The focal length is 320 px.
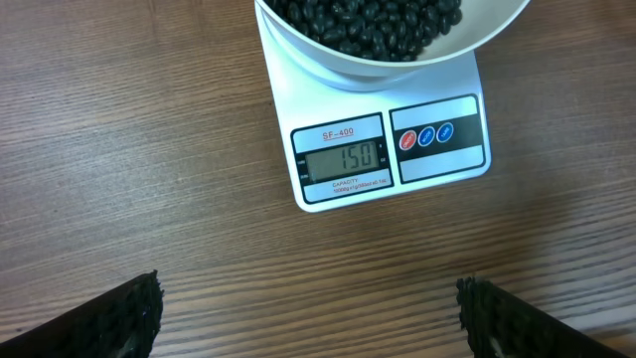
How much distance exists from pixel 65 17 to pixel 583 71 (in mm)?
415

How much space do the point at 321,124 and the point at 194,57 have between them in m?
0.11

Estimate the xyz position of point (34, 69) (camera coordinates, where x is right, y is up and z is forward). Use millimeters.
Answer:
(-215, 84, 241)

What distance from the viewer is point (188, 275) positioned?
0.811 feet

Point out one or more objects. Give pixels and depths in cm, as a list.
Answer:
- bowl [397,68]: 15.4 cm
- beans [368,19]: 20.0 cm
- worktop [120,149]: 24.4 cm
- scale [343,189]: 23.8 cm

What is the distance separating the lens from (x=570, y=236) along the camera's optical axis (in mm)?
265

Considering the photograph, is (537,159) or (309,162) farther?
(537,159)

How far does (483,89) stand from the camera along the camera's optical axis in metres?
0.26

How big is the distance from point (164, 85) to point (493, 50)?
264 mm

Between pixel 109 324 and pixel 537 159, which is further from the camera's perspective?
pixel 537 159

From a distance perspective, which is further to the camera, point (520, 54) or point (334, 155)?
point (520, 54)

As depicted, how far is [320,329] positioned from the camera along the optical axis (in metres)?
0.25

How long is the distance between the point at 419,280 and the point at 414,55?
170 millimetres

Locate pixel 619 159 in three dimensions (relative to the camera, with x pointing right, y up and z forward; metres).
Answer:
(0.252, 0.017, 0.267)

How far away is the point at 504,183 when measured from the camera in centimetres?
26.2

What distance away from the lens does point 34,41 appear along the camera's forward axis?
241 mm

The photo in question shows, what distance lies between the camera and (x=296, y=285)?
0.25 meters

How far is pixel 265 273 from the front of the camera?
25.0 centimetres
